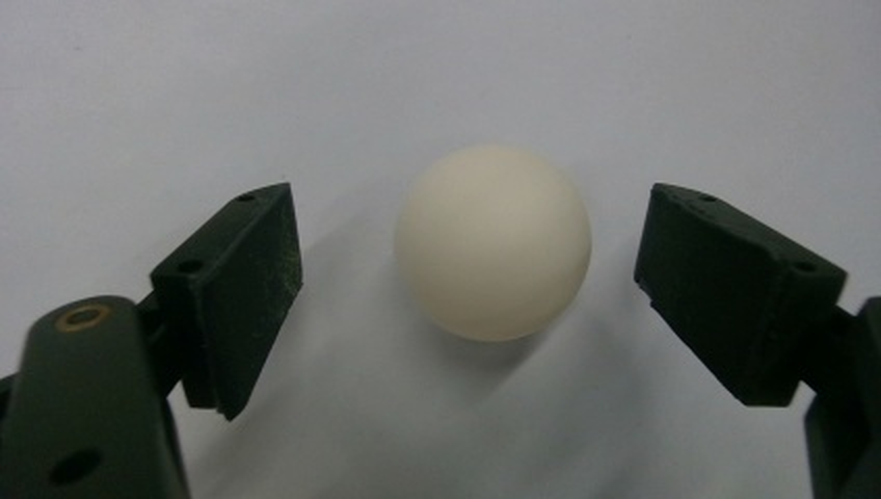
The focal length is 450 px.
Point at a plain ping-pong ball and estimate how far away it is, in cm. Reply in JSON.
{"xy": [493, 223], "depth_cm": 7.7}
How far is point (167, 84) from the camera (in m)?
0.124
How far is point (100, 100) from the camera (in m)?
0.121
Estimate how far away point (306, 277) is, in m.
0.108
